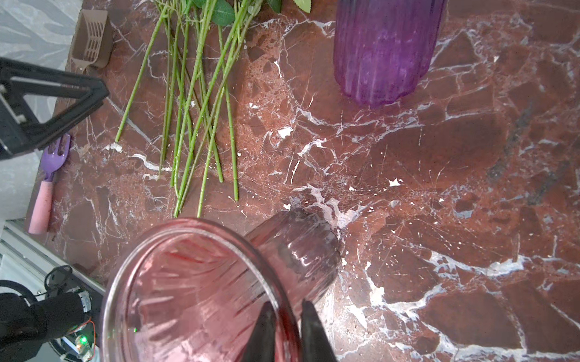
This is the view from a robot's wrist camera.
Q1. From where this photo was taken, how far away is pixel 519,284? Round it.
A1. about 23cm

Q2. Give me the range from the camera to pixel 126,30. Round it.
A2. about 43cm

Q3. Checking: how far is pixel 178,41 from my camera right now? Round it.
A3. about 39cm

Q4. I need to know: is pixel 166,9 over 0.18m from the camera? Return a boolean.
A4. true

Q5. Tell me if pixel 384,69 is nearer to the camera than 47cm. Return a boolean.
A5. true

